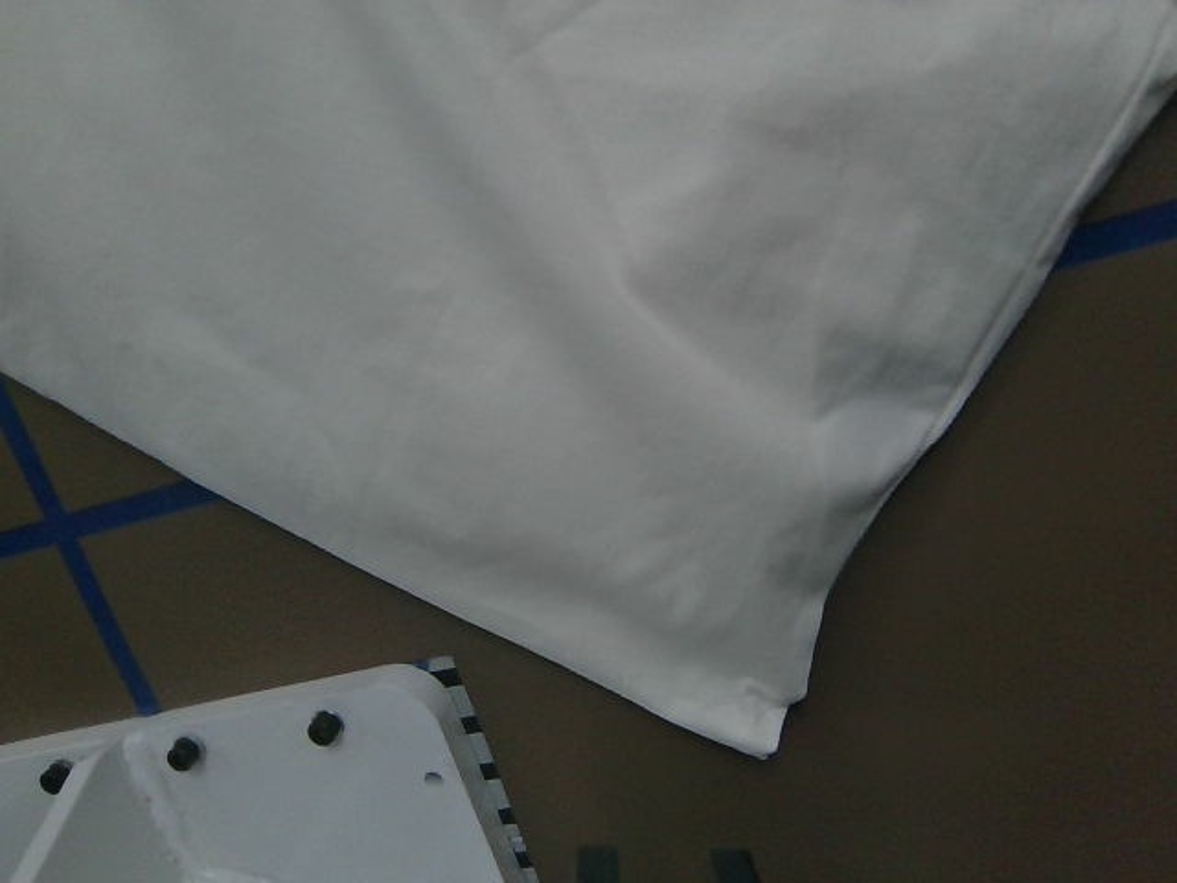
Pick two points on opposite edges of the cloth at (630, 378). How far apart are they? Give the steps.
True size ≈ 30.3 cm
Opposite edges: (17, 378), (977, 378)
Size in pixels = 977 - 17 = 960 px
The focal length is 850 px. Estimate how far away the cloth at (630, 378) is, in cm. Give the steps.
Distance from the camera = focal length × true size / size in pixels = 850 × 30.3 / 960 = 26.8 cm
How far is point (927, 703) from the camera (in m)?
0.266
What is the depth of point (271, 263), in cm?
26.2
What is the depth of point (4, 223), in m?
0.270
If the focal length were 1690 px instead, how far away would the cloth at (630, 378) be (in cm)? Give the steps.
Distance from the camera = focal length × true size / size in pixels = 1690 × 30.3 / 960 = 53.3 cm
